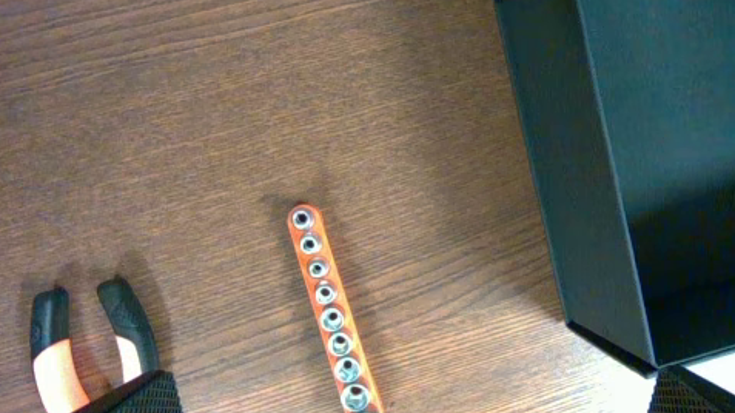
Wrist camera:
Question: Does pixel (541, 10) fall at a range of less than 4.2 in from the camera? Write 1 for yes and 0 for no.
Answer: 0

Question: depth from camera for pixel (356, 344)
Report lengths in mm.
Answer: around 247 mm

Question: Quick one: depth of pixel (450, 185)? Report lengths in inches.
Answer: around 10.3 in

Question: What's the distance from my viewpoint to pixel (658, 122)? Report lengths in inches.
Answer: around 10.1 in

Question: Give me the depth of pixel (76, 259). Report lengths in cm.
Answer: around 26.6 cm

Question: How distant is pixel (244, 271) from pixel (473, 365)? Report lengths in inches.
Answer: around 5.1 in

